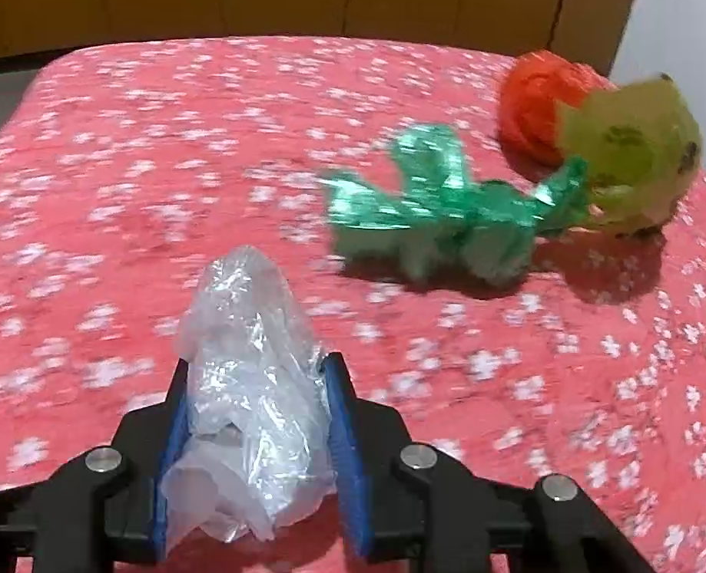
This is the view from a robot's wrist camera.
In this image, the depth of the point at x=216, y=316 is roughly 10 cm.
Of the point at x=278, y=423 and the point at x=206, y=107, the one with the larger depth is the point at x=206, y=107.
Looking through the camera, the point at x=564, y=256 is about 22 cm away.
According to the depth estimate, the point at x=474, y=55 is 37 cm from the camera.
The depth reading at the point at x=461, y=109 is 30 cm.
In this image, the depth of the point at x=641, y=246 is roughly 24 cm.
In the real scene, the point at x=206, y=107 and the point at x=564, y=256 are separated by 21 cm, point to point.
